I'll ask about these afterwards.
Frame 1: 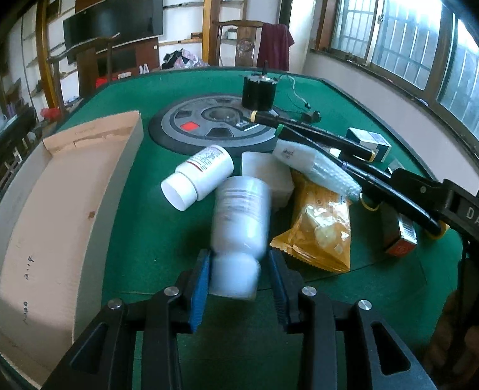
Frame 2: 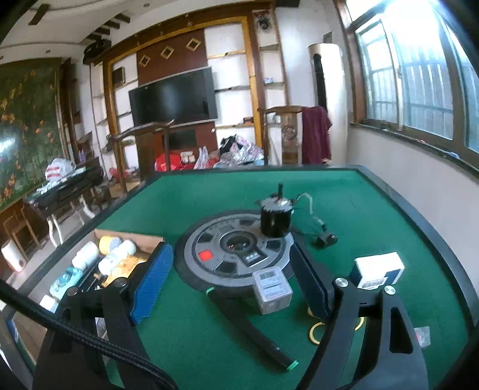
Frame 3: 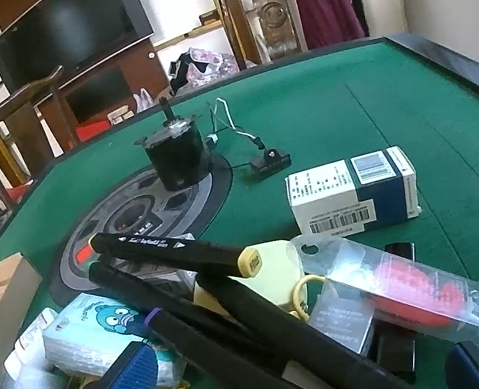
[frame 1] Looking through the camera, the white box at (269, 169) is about 6 inches away.
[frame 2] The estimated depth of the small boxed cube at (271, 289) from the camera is 7 inches.
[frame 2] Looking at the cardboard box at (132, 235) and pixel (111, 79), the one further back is pixel (111, 79).
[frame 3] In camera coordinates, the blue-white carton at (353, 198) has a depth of 7 inches.
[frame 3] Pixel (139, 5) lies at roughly 71 inches from the camera.
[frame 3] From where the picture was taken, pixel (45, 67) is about 78 inches away.
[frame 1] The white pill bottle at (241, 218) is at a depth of 5 inches.
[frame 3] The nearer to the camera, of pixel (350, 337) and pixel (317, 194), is pixel (350, 337).
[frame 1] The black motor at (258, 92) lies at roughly 11 inches from the camera.
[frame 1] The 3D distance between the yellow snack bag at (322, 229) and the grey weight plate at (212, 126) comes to 8 inches.
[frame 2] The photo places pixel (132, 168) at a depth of 99 inches.
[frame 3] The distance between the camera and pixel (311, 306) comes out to 7 inches.
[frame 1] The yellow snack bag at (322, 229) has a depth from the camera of 5 inches.
